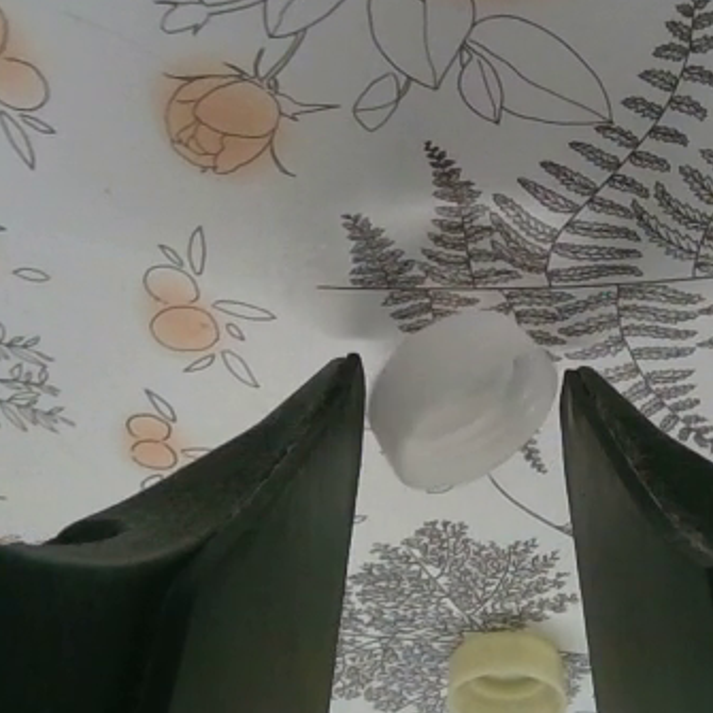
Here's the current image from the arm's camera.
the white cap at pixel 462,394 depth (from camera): 15.2 cm
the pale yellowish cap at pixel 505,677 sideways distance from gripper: 1.1 cm to the right
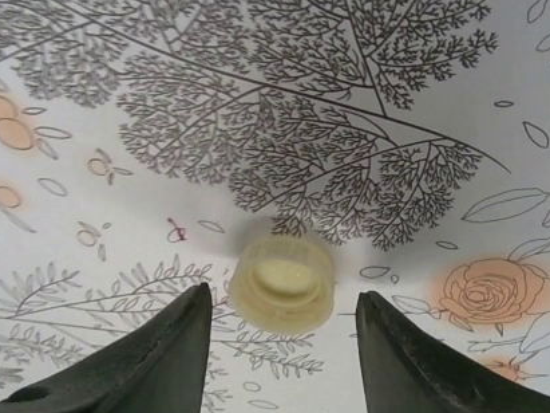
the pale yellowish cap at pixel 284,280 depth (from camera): 15.6 cm
